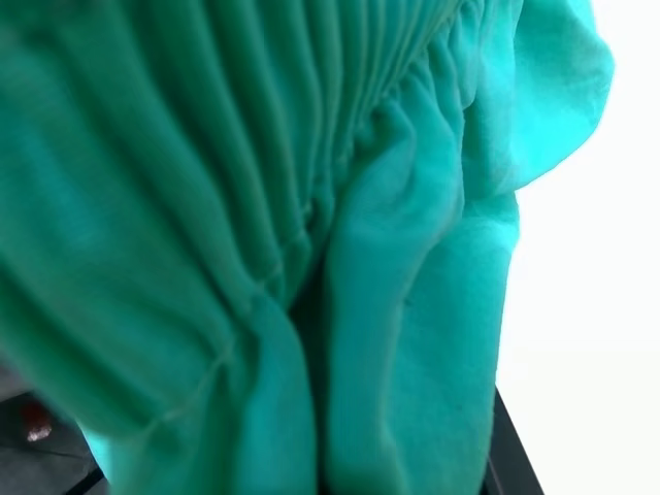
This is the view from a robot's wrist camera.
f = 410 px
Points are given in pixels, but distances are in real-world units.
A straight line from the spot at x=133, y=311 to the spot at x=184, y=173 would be 1 inch long.
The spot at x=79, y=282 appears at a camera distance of 2 inches.
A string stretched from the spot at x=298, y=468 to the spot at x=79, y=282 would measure 2 inches.
